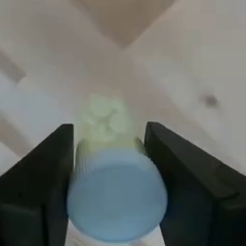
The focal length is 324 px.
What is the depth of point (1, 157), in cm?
19.0
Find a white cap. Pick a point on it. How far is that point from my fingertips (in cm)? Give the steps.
Where the fingertips would meet: at (109, 137), depth: about 10.9 cm
White cap: at (116, 190), depth: about 7.7 cm
Ahead = object depth - fingertip depth = 7.7 - 10.9 = -3.2 cm
Right of the fingertips: about -0.1 cm
Down from the fingertips: about 0.7 cm
Straight-line distance = sqrt(ahead^2 + right^2 + down^2) = sqrt((-3.2)^2 + (-0.1)^2 + 0.7^2) = 3.3 cm
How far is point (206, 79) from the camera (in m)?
0.153
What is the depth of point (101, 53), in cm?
15.6
